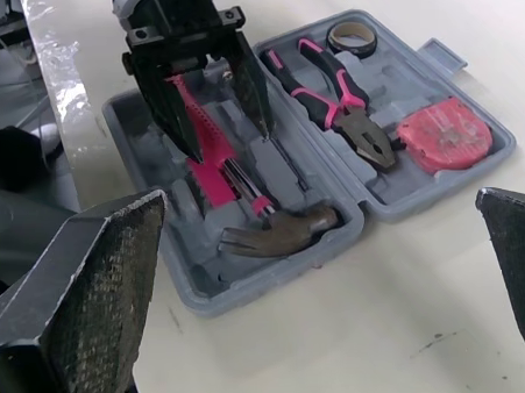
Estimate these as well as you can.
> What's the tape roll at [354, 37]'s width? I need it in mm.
41 mm
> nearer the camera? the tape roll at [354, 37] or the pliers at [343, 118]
the pliers
